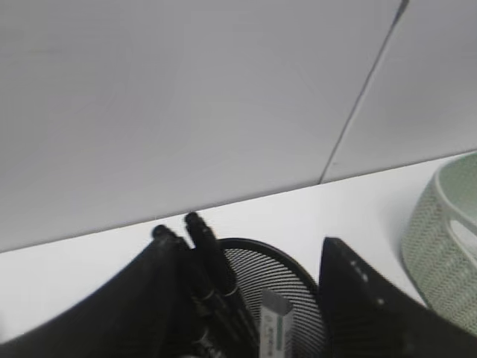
From the current fingertip position, the eraser is reached by moving 1.4 cm to the right, 5.7 cm down and 3.5 cm forward.
The arm's lateral step to align the jaws with the pen holder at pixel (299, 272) is 2.8 cm to the right.
Along the tool axis, the pen holder sits beyond the tool tip by 5.7 cm.
